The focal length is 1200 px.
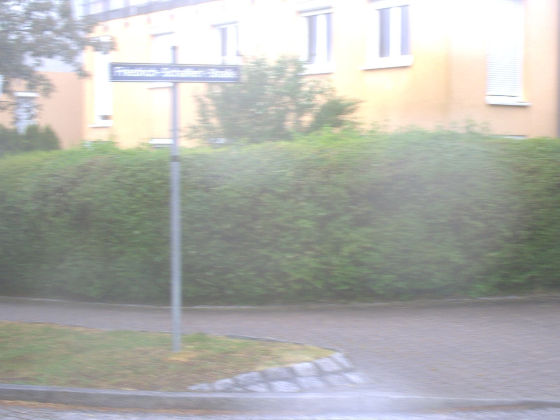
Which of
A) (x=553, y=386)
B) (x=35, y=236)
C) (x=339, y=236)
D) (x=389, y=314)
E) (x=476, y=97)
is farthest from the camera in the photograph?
(x=476, y=97)

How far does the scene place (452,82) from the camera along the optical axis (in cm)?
2115

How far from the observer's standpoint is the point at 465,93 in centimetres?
2114

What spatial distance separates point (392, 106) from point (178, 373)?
14171mm

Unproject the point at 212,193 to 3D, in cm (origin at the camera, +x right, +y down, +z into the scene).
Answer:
(-93, -23, 1642)

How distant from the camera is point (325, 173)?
1540 cm

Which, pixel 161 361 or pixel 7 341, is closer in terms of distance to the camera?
pixel 161 361

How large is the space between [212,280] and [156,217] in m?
1.29

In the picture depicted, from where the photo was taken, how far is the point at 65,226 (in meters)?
18.7

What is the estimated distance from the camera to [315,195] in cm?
1535

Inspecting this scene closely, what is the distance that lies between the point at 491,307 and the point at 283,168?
335 centimetres

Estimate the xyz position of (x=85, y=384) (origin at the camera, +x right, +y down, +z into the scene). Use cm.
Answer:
(-146, 130, 902)

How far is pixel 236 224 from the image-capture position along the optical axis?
16.2 metres

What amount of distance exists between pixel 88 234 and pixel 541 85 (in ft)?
29.6

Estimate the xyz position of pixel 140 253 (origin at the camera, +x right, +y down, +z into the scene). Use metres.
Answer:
(-2.02, 0.63, 17.44)

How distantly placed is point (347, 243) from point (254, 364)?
6.35 meters

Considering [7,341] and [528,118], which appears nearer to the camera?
[7,341]

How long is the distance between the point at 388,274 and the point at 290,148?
2.22m

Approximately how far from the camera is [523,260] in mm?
14922

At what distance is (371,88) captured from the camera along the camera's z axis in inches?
910

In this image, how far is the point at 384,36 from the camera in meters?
23.0

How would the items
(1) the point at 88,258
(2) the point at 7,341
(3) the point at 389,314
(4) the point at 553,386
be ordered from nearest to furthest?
1. (4) the point at 553,386
2. (2) the point at 7,341
3. (3) the point at 389,314
4. (1) the point at 88,258

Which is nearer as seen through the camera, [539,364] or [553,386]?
[553,386]
